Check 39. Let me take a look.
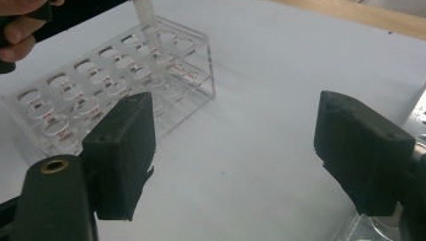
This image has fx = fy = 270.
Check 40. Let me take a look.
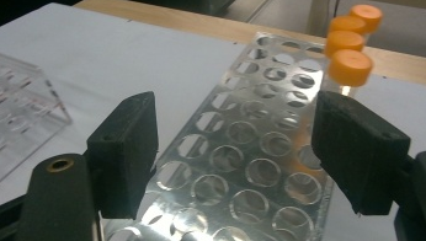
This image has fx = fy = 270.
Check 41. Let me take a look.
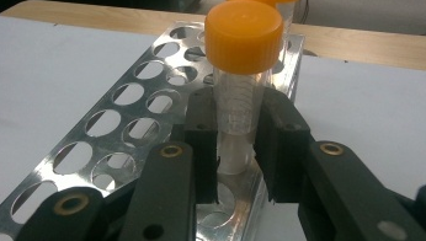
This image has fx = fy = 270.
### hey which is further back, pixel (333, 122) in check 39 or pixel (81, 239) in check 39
Pixel (333, 122) in check 39.

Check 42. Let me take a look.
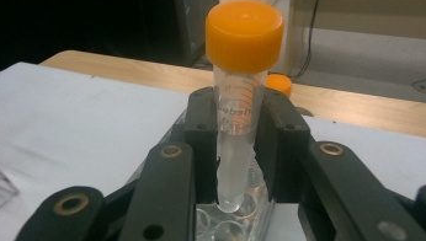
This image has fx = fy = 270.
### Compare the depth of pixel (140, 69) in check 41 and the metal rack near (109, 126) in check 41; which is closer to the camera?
The metal rack near (109, 126) in check 41.

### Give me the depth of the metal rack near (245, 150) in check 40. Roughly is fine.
17cm.

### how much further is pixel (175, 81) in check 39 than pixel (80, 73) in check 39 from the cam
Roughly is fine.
4cm.

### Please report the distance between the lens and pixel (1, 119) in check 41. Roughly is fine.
26cm.

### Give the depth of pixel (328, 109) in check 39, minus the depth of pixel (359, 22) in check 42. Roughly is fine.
-115cm.

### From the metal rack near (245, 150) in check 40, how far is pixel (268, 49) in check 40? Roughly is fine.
12cm.

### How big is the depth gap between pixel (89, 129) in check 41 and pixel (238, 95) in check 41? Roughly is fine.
6cm.

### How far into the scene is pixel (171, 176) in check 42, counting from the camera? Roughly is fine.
6cm.

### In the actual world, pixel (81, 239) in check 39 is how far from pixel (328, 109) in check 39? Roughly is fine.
8cm.

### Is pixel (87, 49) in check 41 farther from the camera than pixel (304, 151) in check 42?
Yep.

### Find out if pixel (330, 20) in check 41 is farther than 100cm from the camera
Yep.

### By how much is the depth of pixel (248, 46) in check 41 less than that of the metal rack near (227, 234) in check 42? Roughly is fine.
10cm.

